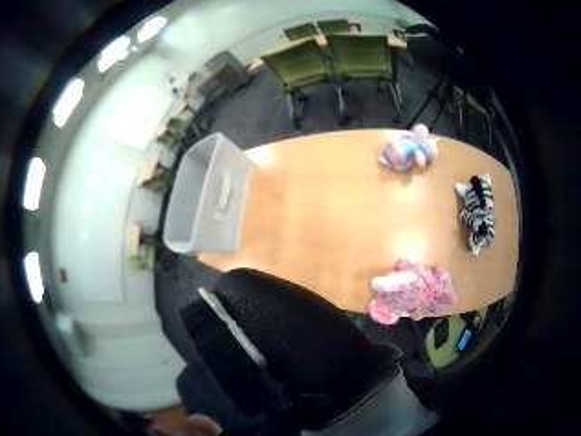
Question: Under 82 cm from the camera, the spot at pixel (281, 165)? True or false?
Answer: True.

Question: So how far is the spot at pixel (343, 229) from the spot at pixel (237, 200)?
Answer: That's roughly 29.3 cm.

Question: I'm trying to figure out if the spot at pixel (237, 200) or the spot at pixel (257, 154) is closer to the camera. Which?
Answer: The spot at pixel (237, 200) is nearer the lens.

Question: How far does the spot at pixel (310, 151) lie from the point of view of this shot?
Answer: 38.4 cm, roughly.

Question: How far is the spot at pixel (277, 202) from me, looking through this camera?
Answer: Roughly 39.2 cm.

